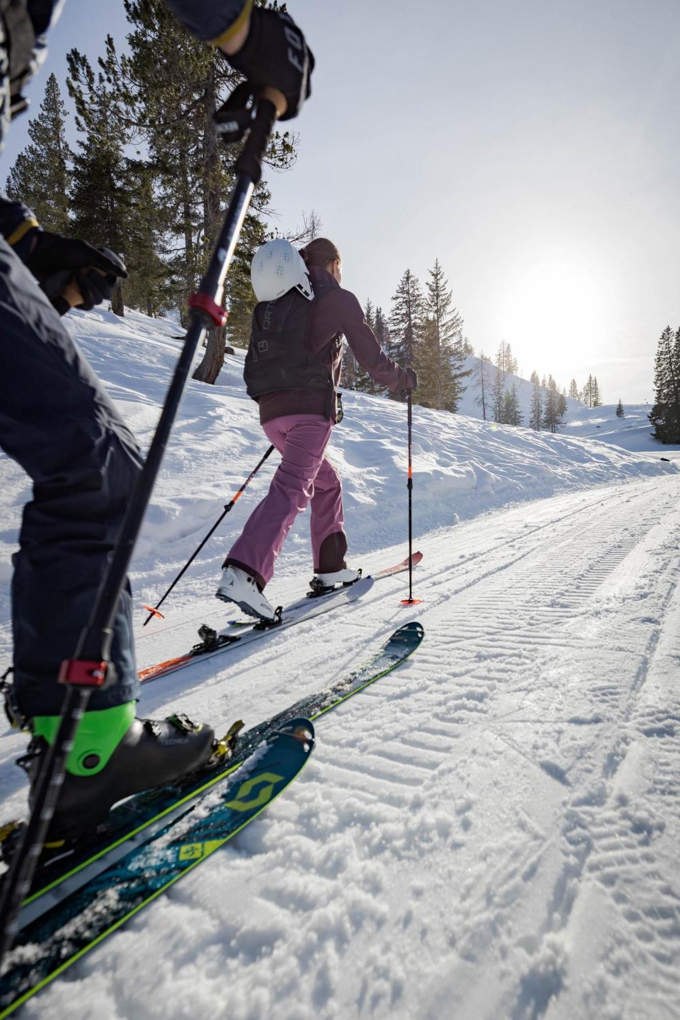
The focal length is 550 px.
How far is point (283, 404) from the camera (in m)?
2.000
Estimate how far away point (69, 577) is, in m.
0.810
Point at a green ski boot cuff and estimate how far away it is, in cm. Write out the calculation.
Pixel: (90, 736)
Edges: (49, 743), (131, 724)
Span in the image = sqrt((131 - 49)^2 + (743 - 724)^2) = 84 px
Actual span ≈ 12.8 cm
Distance = focal length * actual span / span in the image = 550 * 12.8 / 84 = 83.8 cm
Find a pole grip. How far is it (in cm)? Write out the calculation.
Pixel: (257, 141)
Edges: (247, 175), (273, 90)
Span in the image = sqrt((273 - 247)^2 + (175 - 90)^2) = 89 px
Actual span ≈ 13.7 cm
Distance = focal length * actual span / span in the image = 550 * 13.7 / 89 = 84.7 cm
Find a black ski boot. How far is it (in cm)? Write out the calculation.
Pixel: (123, 770)
Edges: (31, 807), (210, 729)
Span in the image = sqrt((210 - 31)^2 + (807 - 729)^2) = 195 px
Actual span ≈ 31.8 cm
Distance = focal length * actual span / span in the image = 550 * 31.8 / 195 = 89.7 cm
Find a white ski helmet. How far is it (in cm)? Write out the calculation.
Pixel: (279, 271)
Edges: (255, 252), (311, 299)
Span in the image = sqrt((311 - 255)^2 + (299 - 252)^2) = 73 px
Actual span ≈ 24.7 cm
Distance = focal length * actual span / span in the image = 550 * 24.7 / 73 = 186.1 cm
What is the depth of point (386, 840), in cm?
87.4
